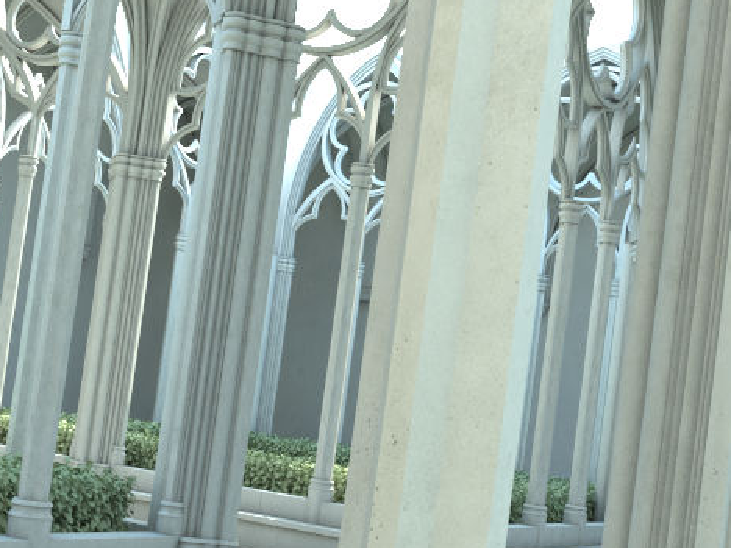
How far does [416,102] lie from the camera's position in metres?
1.65

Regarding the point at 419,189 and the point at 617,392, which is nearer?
the point at 419,189

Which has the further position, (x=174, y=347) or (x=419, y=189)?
(x=174, y=347)

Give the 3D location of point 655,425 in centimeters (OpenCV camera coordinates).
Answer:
(63, 33, 305)

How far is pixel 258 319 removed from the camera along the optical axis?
9.19 m

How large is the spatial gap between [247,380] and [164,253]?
20720 mm

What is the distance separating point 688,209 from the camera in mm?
3078

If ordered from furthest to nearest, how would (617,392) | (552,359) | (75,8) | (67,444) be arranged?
(617,392) → (67,444) → (552,359) → (75,8)

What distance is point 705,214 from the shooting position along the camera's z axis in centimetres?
295

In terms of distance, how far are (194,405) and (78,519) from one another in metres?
1.06

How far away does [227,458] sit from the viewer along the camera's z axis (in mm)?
9107

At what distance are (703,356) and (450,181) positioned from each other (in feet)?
4.86

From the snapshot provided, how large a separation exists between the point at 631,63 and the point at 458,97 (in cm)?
1532

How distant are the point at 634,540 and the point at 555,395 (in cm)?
1184

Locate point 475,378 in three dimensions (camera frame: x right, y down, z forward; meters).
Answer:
(0.12, 0.12, 1.57)

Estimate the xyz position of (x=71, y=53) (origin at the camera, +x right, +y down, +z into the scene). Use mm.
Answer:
(-2189, -1637, 10235)

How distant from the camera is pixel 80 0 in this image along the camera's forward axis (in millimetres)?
10327

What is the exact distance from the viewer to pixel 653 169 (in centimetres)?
324

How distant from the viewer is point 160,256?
96.4 ft

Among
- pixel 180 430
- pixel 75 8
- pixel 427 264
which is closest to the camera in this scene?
pixel 427 264

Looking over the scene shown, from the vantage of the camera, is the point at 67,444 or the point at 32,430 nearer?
the point at 32,430

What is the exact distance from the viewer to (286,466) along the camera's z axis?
14686 mm

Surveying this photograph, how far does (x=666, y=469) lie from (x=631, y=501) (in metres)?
0.18
